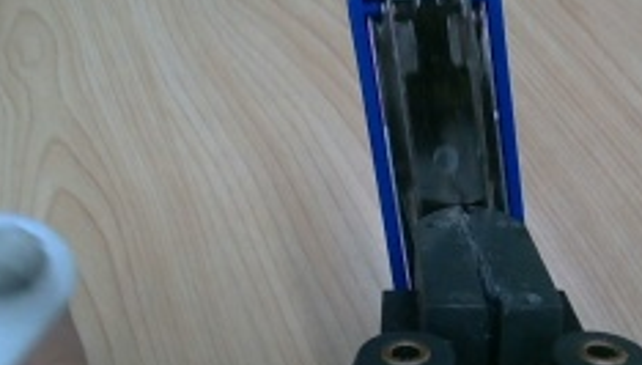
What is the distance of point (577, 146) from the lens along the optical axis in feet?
0.68

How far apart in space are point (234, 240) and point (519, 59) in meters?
0.14

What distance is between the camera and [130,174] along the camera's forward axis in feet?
0.78

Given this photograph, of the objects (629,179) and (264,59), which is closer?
(629,179)

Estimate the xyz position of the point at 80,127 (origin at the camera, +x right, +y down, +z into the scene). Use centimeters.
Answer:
(-9.5, -2.1, 26.1)

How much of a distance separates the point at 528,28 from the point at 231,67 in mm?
129

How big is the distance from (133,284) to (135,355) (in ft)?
0.09

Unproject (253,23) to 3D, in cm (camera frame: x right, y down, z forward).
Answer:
(-2.9, -7.2, 28.8)

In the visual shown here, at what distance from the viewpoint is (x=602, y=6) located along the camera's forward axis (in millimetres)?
254

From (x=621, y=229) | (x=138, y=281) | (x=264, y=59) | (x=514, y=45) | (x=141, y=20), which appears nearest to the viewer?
(x=621, y=229)

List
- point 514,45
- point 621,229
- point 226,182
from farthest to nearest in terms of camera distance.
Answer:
1. point 514,45
2. point 226,182
3. point 621,229

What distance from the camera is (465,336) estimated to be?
0.08m

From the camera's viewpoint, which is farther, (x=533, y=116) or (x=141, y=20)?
(x=141, y=20)

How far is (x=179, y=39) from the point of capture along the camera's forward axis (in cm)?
28.9

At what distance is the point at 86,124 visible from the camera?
0.858 feet

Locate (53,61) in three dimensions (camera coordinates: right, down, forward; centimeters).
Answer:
(-11.7, -5.3, 29.3)

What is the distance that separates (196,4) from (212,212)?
0.13 m

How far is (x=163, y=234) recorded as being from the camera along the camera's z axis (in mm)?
217

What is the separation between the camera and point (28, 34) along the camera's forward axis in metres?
0.31

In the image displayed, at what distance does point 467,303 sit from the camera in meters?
0.08

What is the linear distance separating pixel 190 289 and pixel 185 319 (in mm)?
11

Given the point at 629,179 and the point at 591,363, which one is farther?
the point at 629,179
